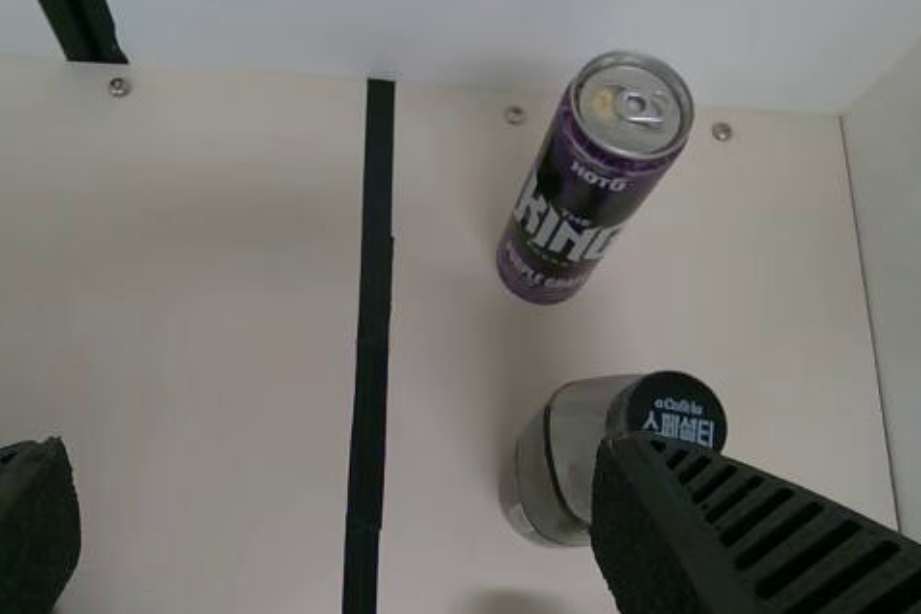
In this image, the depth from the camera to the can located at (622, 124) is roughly 12.7 inches.
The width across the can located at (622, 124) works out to 2.1 inches.
